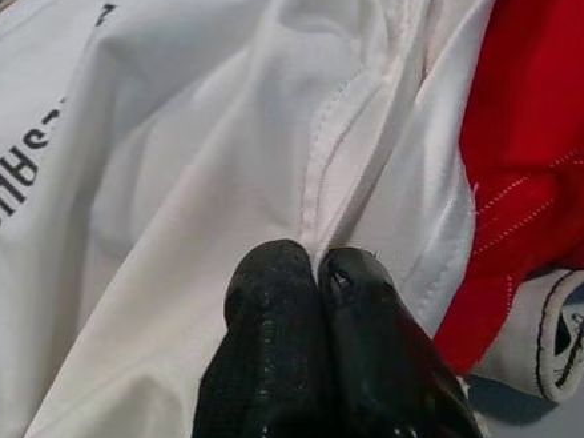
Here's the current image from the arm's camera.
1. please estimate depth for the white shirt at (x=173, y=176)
Around 13.1 cm
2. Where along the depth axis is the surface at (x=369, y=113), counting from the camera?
Around 12.2 cm
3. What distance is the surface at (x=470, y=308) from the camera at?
Around 12.2 cm
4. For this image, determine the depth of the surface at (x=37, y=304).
Around 13.2 cm
